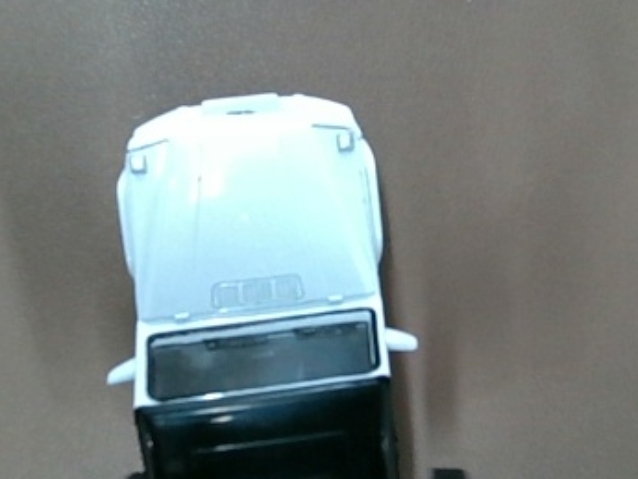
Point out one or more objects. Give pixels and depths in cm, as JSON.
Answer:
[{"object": "white jeep toy", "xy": [256, 319], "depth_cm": 13.2}]

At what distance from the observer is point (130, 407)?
171 mm

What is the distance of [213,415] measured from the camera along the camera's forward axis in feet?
0.40

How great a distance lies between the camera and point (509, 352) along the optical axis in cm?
17.3

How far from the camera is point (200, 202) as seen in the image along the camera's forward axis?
0.442 ft

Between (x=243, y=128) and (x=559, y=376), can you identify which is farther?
(x=559, y=376)

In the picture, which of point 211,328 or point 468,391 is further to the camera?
point 468,391

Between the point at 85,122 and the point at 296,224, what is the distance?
0.197 ft

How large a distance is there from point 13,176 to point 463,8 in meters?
0.11

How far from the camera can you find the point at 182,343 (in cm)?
13.0

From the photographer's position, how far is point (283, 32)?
0.532 feet

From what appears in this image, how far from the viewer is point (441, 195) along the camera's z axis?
0.17m

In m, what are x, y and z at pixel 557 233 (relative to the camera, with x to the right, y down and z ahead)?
(0.057, -0.001, 0.170)

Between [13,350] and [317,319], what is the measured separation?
0.08 m

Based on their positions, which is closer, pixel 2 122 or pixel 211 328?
pixel 211 328

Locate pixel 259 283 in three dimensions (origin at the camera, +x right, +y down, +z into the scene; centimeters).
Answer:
(-1.1, 0.8, 13.4)

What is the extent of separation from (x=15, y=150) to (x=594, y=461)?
0.16 m

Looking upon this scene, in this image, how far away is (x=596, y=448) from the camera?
177 millimetres
